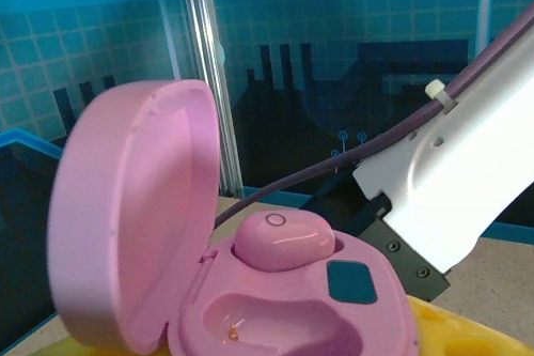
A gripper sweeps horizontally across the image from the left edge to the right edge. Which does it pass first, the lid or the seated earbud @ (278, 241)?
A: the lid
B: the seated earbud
A

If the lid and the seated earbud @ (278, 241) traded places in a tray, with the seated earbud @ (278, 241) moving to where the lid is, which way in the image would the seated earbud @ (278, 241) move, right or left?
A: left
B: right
A

